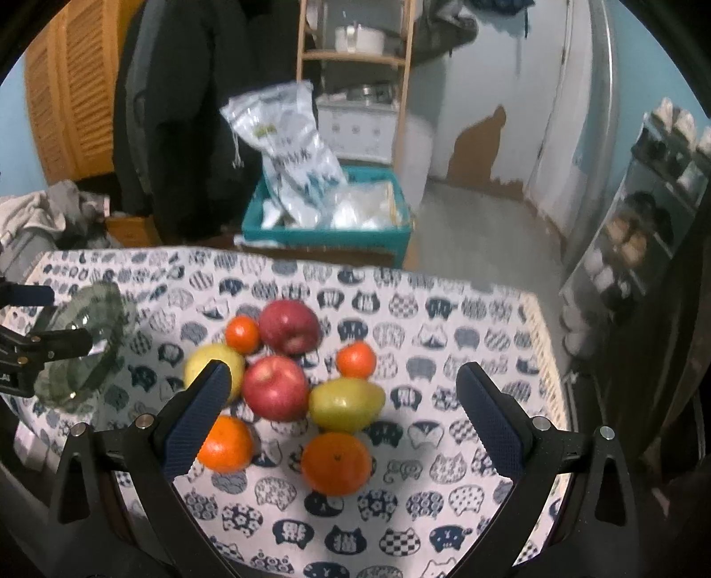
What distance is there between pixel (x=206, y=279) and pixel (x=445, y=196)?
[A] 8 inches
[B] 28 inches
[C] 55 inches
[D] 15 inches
C
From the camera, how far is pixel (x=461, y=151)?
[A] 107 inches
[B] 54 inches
B
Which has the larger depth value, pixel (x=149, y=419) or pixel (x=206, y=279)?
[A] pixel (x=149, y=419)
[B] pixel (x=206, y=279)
B
